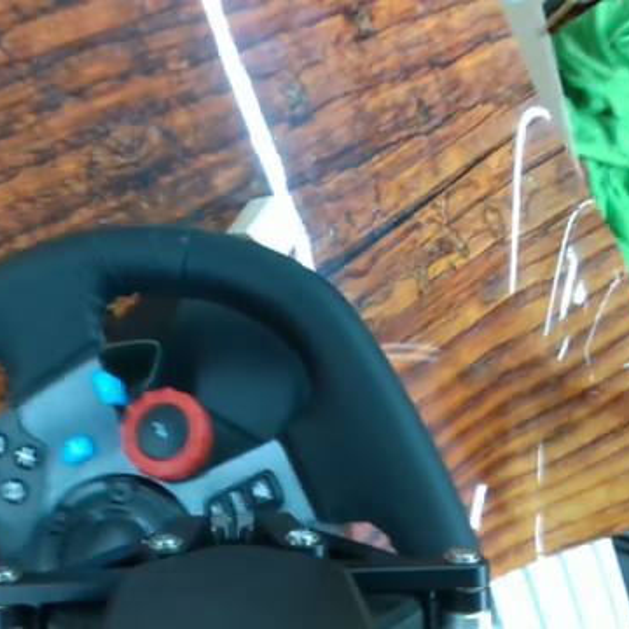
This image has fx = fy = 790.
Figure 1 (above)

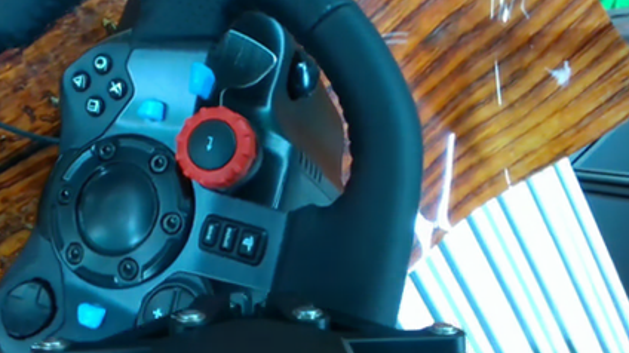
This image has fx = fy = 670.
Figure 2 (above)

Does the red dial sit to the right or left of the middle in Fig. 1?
Left
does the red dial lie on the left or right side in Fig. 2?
Left
